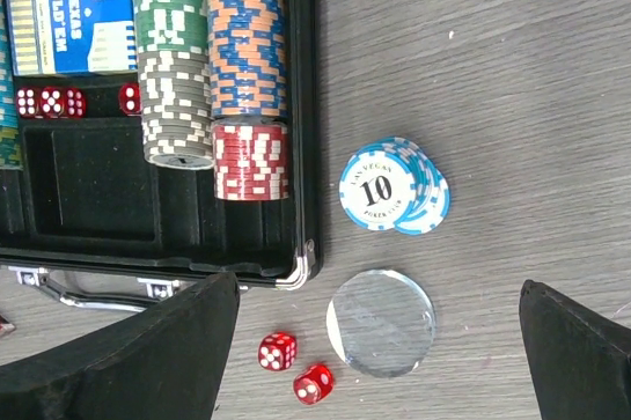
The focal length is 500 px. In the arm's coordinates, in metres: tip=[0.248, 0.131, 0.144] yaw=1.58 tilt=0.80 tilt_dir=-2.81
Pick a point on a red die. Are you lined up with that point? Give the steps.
Red die: at (315, 381)
Spot straight below the gripper: (453, 235)
Offset right in the picture ≈ -0.077 m
Offset up in the picture ≈ -0.088 m
Picture right, in the arm's axes = (cos(yaw), sin(yaw)) = (cos(1.58), sin(1.58)) = (-0.009, 1.000)
Picture up, in the arm's axes = (-sin(yaw), cos(yaw)) = (-1.000, -0.009)
Move = offset right × picture right + offset up × picture up = -0.077 × (-0.009, 1.000) + (-0.088) × (-1.000, -0.009) = (0.089, -0.076) m
New position = tip + move = (0.248, 0.131) + (0.089, -0.076) = (0.337, 0.055) m
Distance to move = √(0.089² + (-0.076)²) = 0.117 m
Lined up (within 0.02 m)? 0.117 ≥ 0.02, so no
